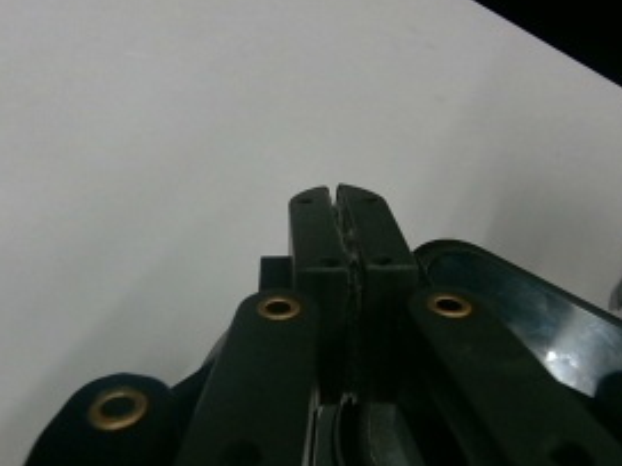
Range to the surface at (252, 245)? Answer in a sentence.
The picture puts the surface at (252, 245) at a depth of 22 centimeters.
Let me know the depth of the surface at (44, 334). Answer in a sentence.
In camera coordinates, the surface at (44, 334) has a depth of 17 centimeters.
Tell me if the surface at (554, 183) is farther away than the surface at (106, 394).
yes
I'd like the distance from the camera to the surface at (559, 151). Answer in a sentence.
The estimated depth of the surface at (559, 151) from the camera is 34 centimeters.
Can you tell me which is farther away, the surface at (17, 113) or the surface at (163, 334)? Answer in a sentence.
Depth comparison of the surface at (17, 113) and the surface at (163, 334): the farther is the surface at (17, 113).
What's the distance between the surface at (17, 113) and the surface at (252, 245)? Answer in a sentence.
The distance of the surface at (17, 113) from the surface at (252, 245) is about 12 centimeters.
